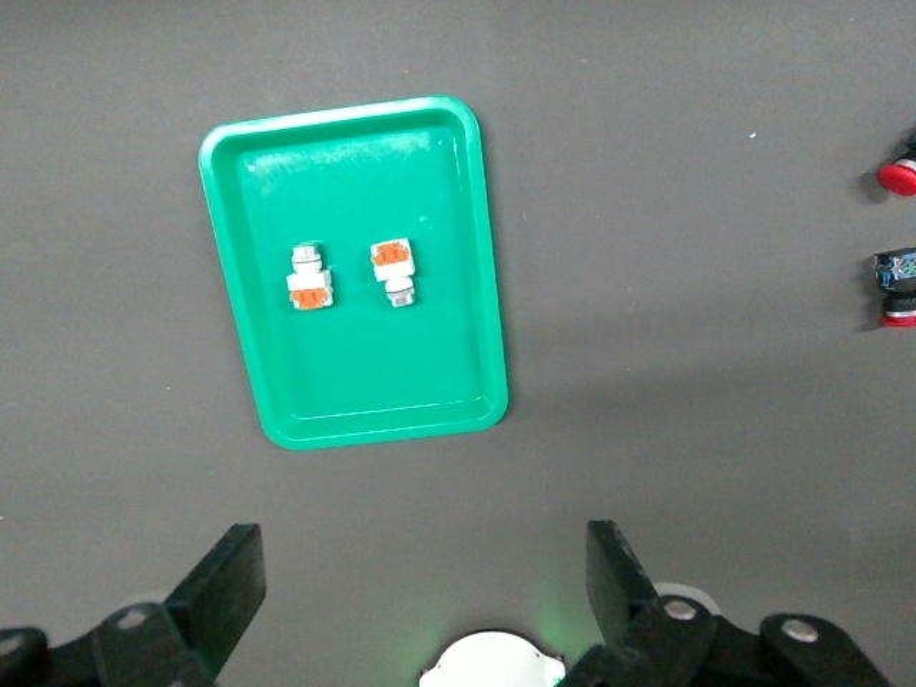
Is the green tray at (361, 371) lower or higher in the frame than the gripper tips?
higher
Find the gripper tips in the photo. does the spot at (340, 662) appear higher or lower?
lower
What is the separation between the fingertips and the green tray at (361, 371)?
around 44.9 centimetres
